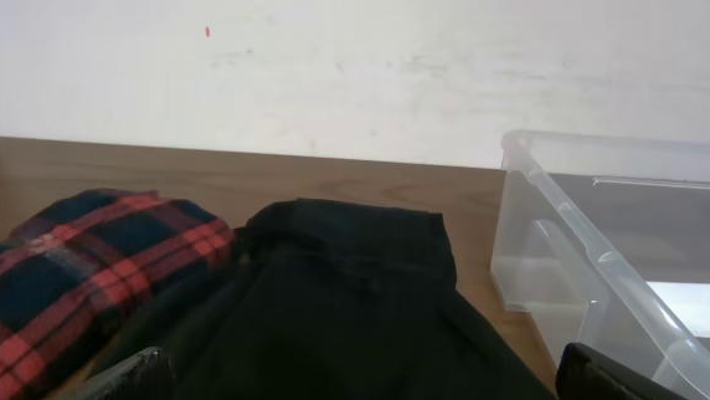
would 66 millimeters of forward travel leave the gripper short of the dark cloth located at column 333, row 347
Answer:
Yes
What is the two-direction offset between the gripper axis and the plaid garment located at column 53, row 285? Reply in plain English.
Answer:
The sideways and vertical offset from the gripper's axis to the plaid garment located at column 53, row 285 is 203 millimeters to the left and 82 millimeters down.
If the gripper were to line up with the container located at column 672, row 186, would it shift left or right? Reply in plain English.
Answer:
With respect to the fingers, the container located at column 672, row 186 is located on the right.
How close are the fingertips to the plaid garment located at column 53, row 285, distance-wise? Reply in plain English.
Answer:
From the end effector fingertips to the plaid garment located at column 53, row 285 it is 267 millimeters.
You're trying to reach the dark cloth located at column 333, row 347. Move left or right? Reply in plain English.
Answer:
The dark cloth located at column 333, row 347 is positioned to the gripper's left.
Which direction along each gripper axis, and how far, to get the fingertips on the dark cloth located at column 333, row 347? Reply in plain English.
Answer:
In the end effector's frame, the offset from the fingertips to the dark cloth located at column 333, row 347 is 15 millimeters to the left, 113 millimeters down and 127 millimeters forward.
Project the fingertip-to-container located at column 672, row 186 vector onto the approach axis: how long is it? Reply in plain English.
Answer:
The fingertips would draw even with the container located at column 672, row 186 after a forward move of 284 millimeters.
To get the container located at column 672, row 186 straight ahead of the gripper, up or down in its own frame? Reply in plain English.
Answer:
For pointing at the container located at column 672, row 186, the required vertical shift in the gripper frame is down.
